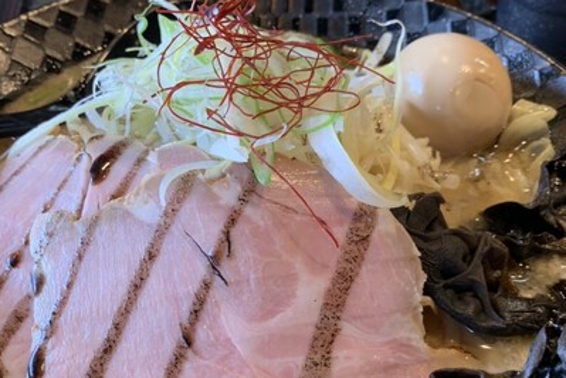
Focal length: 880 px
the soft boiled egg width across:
0.044 m.
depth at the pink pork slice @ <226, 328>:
0.274 m.
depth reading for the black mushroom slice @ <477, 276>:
0.290 m.
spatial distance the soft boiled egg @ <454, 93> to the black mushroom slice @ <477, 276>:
0.083 m.
